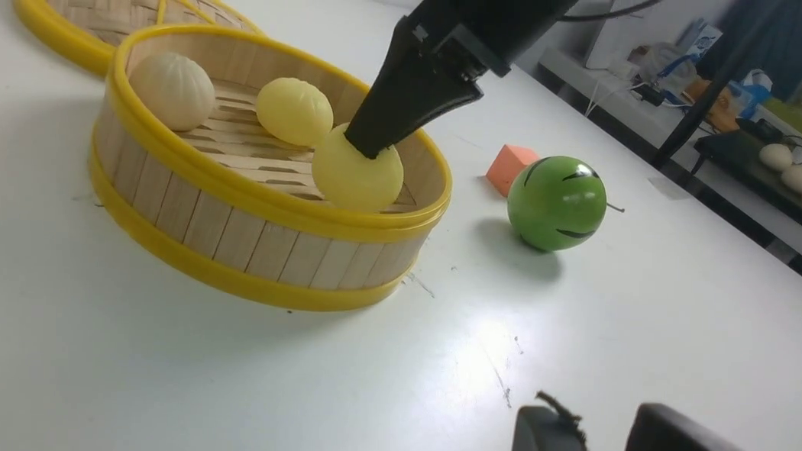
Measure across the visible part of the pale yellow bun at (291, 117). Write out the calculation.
Physical size ≈ 4.3 cm
Edges: (279, 139), (310, 84)
Apparent size = √((310 − 279)² + (139 − 84)²) = 63 px
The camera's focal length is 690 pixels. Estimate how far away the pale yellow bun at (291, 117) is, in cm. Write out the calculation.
Depth = focal length × physical size ÷ apparent size = 690 × 4.3 ÷ 63 = 47.1 cm
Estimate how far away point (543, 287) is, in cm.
54.4
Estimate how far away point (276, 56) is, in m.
0.500
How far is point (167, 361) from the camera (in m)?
0.323
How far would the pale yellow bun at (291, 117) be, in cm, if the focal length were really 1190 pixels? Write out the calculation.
Depth = focal length × physical size ÷ apparent size = 1190 × 4.3 ÷ 63 = 81.2 cm
